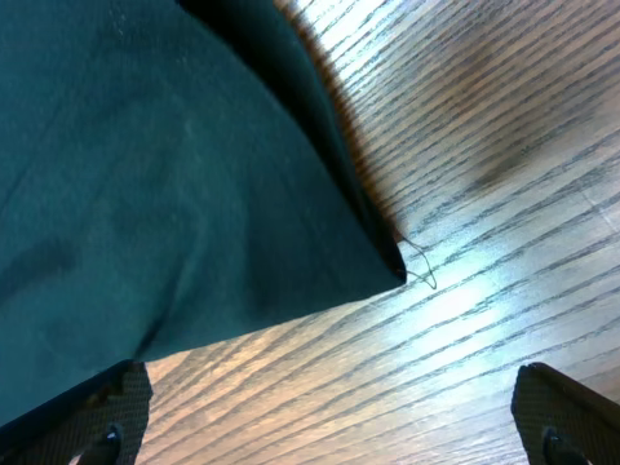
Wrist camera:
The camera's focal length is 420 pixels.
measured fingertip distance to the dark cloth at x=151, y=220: 9.6 cm.
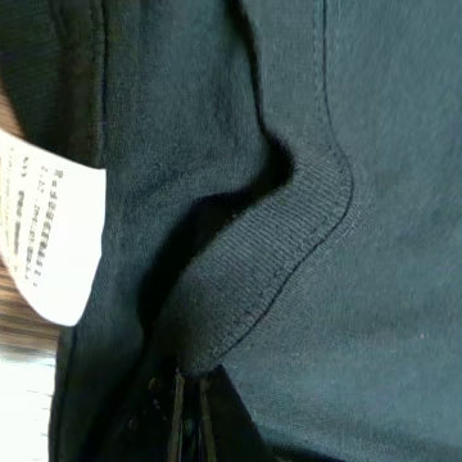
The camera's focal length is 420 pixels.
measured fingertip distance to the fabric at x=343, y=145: 7.4 cm.
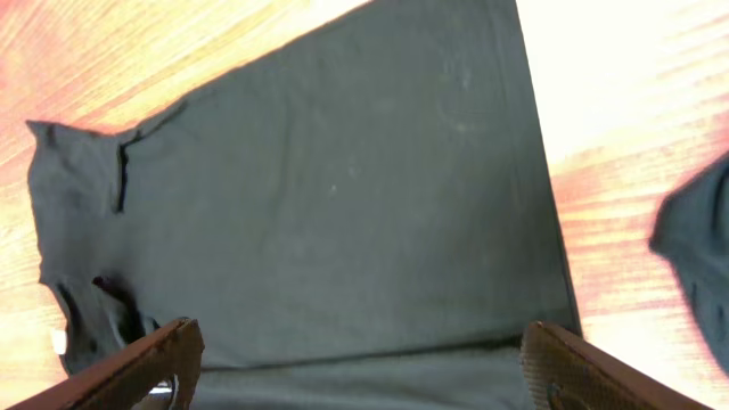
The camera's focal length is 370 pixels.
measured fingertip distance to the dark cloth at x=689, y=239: 22.3 cm.
